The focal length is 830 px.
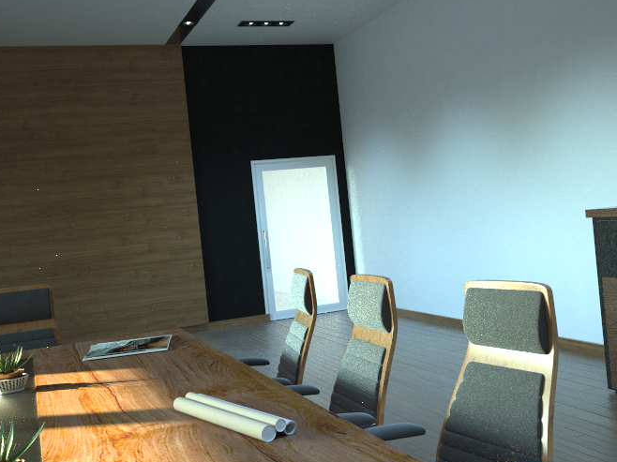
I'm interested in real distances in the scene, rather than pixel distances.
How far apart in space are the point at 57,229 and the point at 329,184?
11.8 ft

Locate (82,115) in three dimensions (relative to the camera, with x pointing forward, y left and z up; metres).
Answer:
(10.44, 2.76, 1.42)

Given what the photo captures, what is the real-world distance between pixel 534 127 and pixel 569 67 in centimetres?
73

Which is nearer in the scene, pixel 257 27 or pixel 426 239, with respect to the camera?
pixel 426 239

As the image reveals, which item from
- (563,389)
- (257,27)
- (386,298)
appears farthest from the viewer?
(257,27)

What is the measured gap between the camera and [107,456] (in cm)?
225

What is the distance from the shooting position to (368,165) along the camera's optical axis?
1085cm

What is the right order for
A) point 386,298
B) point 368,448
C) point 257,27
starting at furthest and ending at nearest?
1. point 257,27
2. point 386,298
3. point 368,448

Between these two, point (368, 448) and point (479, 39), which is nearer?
point (368, 448)

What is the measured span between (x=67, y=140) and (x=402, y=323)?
183 inches

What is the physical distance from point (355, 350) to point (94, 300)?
7.68 m

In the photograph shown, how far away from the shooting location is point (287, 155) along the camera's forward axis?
37.3 feet

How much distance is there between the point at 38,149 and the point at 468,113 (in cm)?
525

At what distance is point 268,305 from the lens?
11256 millimetres

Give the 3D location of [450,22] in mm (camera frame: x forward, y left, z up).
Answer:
(8416, -1457, 2138)

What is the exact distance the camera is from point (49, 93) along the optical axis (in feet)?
33.9

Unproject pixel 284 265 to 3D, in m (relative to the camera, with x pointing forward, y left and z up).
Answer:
(11.35, 0.32, -0.47)

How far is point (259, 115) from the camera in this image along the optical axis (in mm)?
11242

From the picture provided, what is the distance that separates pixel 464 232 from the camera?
8.58 meters

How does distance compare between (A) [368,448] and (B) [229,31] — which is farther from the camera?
(B) [229,31]

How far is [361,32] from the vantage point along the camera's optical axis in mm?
10614

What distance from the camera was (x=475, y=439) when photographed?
252cm

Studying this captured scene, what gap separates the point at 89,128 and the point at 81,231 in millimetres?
1261
